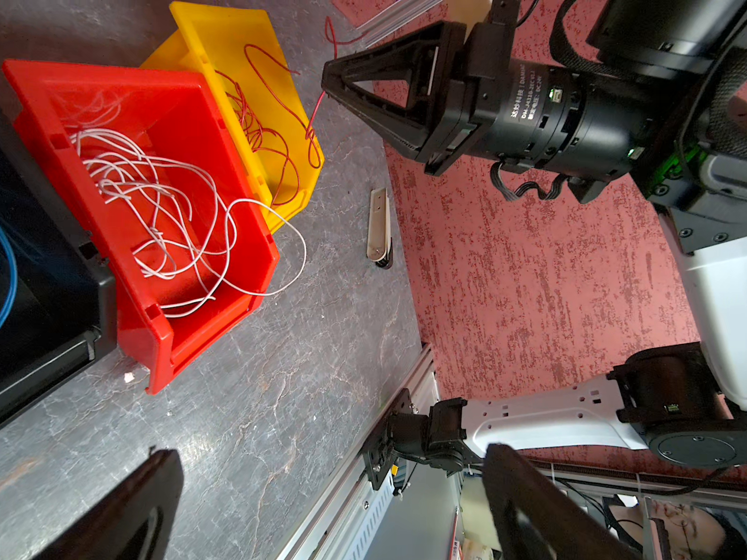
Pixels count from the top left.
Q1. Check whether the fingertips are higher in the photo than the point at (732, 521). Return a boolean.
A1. true

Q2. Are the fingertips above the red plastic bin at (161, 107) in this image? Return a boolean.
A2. false

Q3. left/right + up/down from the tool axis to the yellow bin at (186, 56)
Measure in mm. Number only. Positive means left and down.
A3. +108, -121

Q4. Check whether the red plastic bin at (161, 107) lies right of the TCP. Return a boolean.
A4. false

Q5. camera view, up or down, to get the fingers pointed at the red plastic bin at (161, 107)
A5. up

